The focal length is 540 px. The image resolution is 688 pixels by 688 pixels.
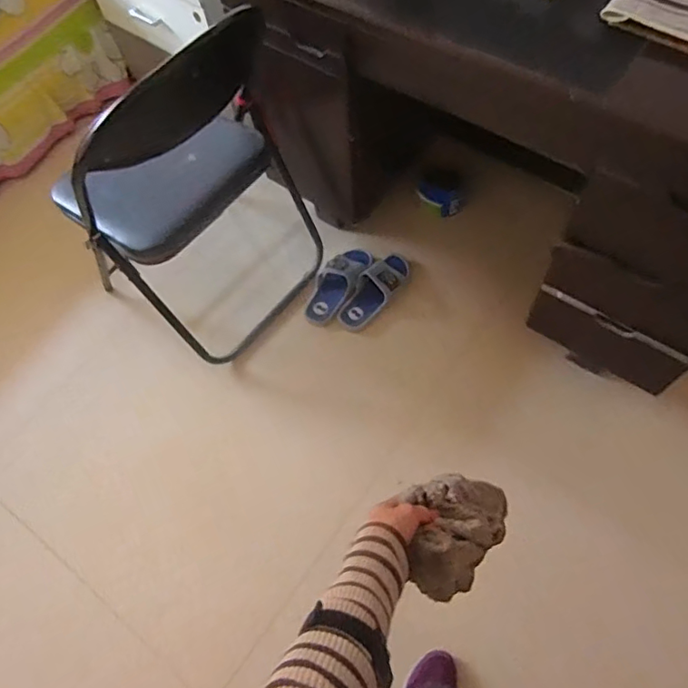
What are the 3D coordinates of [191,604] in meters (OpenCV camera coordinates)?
(-0.323, 0.552, 1.153)

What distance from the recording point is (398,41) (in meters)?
0.877

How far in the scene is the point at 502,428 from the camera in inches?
54.42

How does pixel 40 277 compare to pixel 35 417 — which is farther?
pixel 40 277

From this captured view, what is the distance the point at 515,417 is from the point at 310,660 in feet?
3.596

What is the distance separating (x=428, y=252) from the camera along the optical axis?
1.529 metres

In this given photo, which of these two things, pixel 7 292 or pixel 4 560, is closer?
pixel 4 560

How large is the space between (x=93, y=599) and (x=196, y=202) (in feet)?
2.918

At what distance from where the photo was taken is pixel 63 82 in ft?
5.570

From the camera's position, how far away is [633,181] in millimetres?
812

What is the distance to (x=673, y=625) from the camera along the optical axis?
1192 mm

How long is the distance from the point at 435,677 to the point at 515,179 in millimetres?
1261

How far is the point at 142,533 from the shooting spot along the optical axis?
1.267m

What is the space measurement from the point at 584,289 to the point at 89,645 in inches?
49.19

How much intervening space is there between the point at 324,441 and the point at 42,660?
0.763 meters

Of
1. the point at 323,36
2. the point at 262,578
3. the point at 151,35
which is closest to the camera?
the point at 323,36

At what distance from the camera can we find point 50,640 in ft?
3.838

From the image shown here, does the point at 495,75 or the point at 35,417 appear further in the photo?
the point at 35,417

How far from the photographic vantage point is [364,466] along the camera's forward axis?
136.5cm

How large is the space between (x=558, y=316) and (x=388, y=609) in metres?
0.852

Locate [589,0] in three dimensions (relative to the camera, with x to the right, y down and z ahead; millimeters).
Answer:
(371, -519, 821)

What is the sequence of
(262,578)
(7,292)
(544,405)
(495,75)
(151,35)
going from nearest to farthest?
(495,75) < (262,578) < (544,405) < (151,35) < (7,292)

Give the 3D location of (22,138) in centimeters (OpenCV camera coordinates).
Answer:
(-99.7, -63.7, 168.1)
